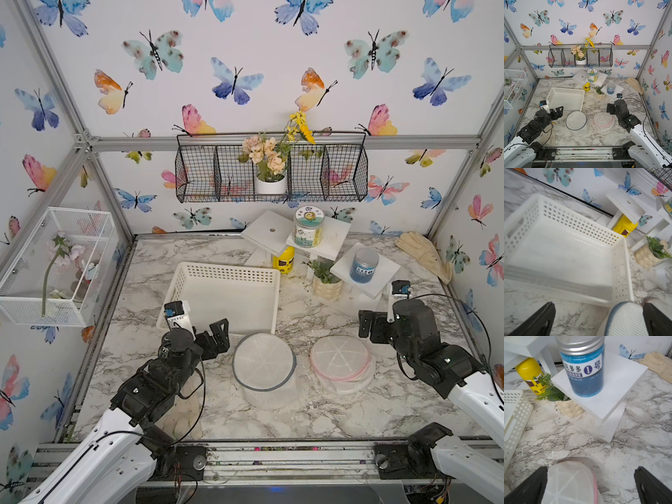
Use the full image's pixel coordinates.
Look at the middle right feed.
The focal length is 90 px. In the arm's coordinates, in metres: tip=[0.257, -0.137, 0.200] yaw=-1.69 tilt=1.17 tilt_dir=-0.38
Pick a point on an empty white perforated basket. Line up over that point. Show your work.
Empty white perforated basket: pixel (623, 260)
Where the gripper would land: (557, 318)
Gap right in the image ~ 0.171 m
Gap up in the image ~ 0.167 m
Image right, in the arm's axes = (cos(yaw), sin(yaw)) = (cos(-1.69), sin(-1.69)) = (-0.119, -0.993)
Image up, in the arm's axes = (-sin(yaw), cos(yaw)) = (0.993, -0.119)
Move = gap right * image right + gap up * image up = 0.171 * (-0.119, -0.993) + 0.167 * (0.993, -0.119) = (0.145, -0.190) m
Goal = tip + move = (0.257, -0.137) + (0.145, -0.190) = (0.402, -0.327) m
Distance to move = sqrt(0.145**2 + (-0.190)**2) = 0.239 m
Already lined up (within 0.02 m)? 0.239 >= 0.02, so no
